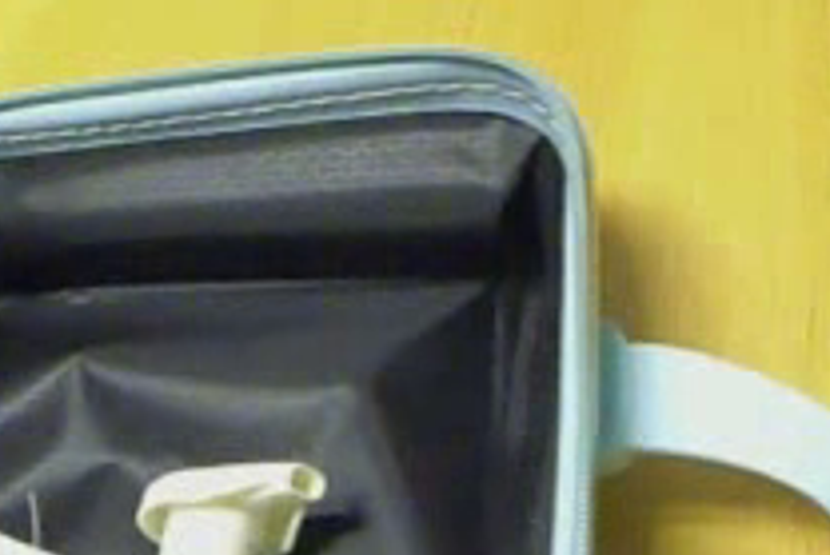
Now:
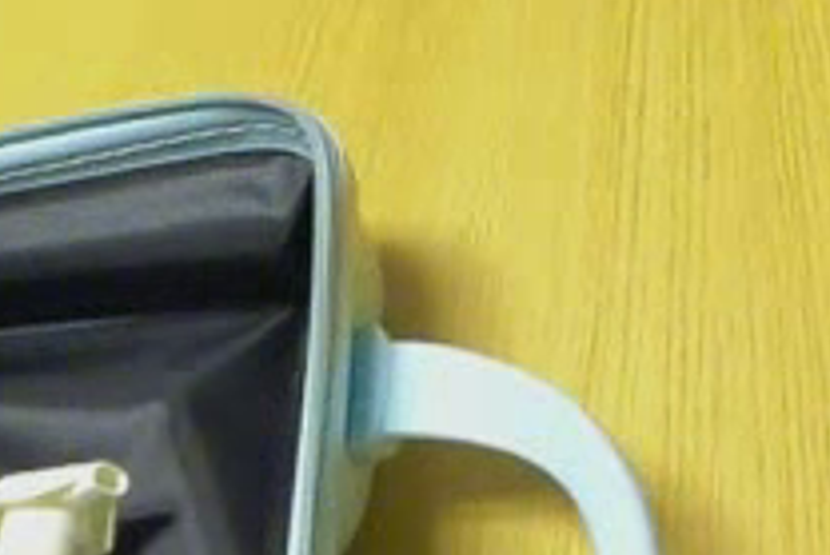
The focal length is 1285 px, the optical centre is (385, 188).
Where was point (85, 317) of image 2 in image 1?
[248, 279]
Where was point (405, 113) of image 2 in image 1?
[588, 64]
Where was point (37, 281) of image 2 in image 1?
[199, 238]
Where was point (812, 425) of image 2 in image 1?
out of view
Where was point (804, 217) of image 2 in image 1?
out of view
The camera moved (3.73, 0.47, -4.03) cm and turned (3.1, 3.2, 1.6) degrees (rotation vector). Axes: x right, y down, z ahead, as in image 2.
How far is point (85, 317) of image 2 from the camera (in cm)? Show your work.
Match in image 1: (248, 279)
Lens distortion: too large to triangulate
Estimated depth ~ 39.4 cm
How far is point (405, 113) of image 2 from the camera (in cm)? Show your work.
Match in image 1: (588, 64)
Lens distortion: too large to triangulate
Estimated depth ~ 48.1 cm
